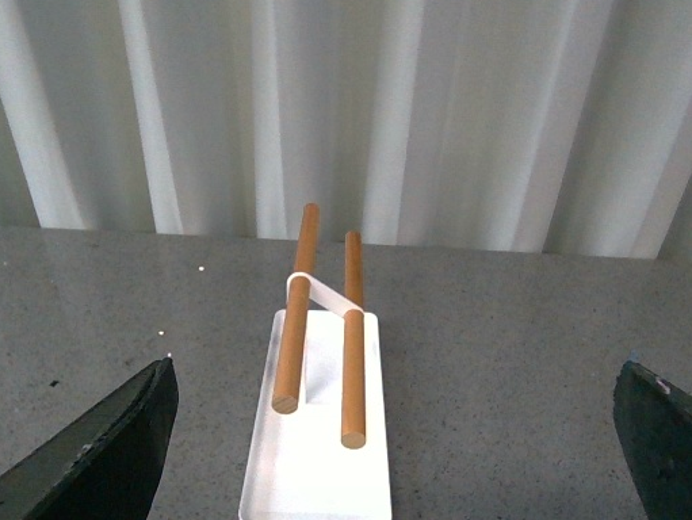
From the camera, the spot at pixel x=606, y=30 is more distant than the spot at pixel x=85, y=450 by 529mm.
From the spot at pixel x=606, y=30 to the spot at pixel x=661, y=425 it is 632mm.
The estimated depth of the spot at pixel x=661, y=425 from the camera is 87mm.
